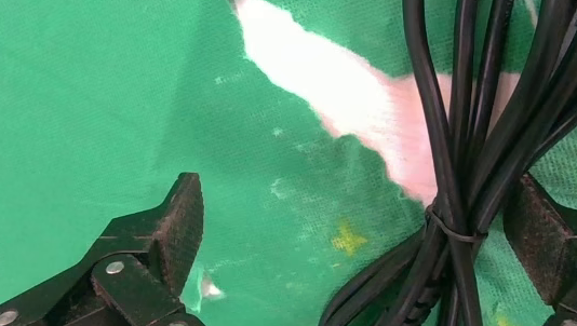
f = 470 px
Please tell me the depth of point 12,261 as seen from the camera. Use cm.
24.9

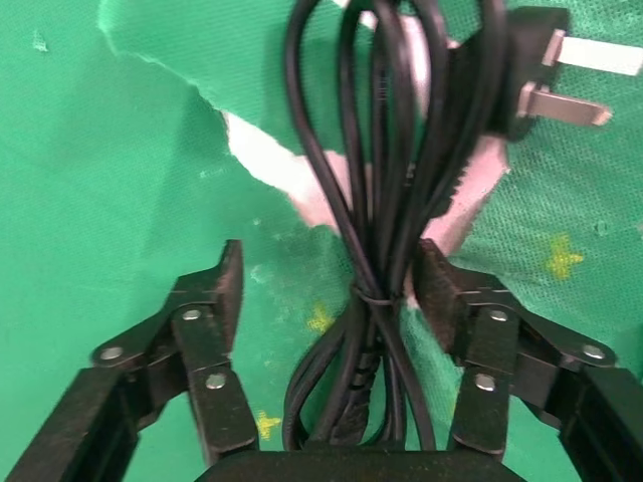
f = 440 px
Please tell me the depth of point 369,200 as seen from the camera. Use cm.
15.6

